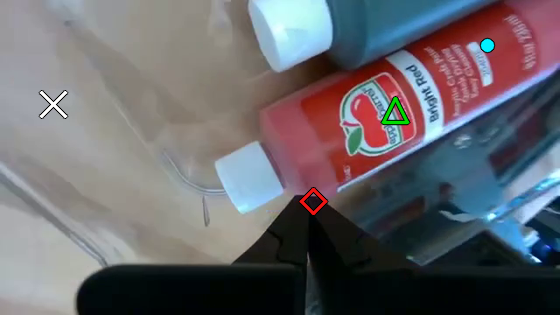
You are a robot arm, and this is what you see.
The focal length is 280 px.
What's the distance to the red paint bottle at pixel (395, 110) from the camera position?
113 mm
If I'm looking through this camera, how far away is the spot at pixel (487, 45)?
116 mm
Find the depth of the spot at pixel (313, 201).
98 mm
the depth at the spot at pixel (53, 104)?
118 mm
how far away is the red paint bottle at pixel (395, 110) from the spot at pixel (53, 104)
141 mm
